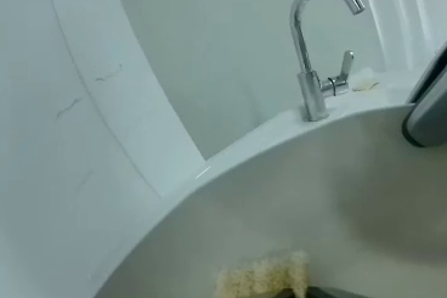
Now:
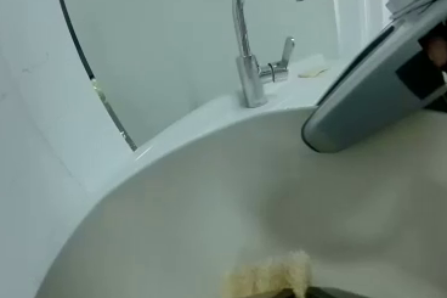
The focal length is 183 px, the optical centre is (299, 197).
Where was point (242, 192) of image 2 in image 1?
[336, 190]
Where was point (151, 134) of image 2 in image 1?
[220, 146]
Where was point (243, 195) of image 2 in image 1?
[337, 193]
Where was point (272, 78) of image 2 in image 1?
[333, 92]
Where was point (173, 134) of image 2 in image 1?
[243, 145]
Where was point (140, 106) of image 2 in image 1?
[207, 122]
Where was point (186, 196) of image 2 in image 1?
[281, 192]
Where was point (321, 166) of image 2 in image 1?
[417, 161]
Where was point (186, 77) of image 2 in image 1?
[248, 95]
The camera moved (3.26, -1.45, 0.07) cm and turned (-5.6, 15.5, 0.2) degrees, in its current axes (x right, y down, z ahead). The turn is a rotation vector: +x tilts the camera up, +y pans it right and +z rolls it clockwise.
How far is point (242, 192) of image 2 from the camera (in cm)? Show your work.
Same point in image 1: (336, 190)
Lens distortion: small
With the camera's turn undone = (336, 190) rotated by (5.6, -15.5, -0.2) degrees = (286, 172)
Parallax in x = 286 - 242 = 44 px
Pixels from centre = 286 - 299 = -13 px
Depth = (focal length · move right - pixels from centre · move ahead) / parallax = (183 · 3.26 - (-13) · 0.07) / 44 = (596.58 - (-0.91)) / 44 = 597.49 / 44 = 13.6 cm
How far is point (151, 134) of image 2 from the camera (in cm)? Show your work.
Same point in image 1: (220, 146)
Lens distortion: too large to triangulate
Estimated depth ≈ 34.0 cm
